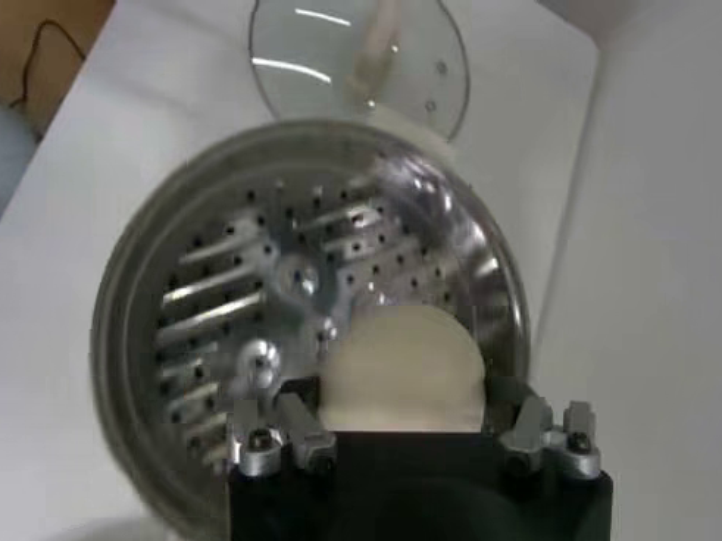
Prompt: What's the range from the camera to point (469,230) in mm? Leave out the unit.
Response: 380

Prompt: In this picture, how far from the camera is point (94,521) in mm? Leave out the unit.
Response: 452

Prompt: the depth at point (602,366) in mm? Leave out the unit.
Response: 507

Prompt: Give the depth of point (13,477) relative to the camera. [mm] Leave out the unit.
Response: 440

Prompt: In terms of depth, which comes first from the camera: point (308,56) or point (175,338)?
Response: point (175,338)

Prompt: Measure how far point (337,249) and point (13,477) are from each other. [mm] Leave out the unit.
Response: 357

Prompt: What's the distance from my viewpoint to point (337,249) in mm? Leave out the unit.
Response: 401

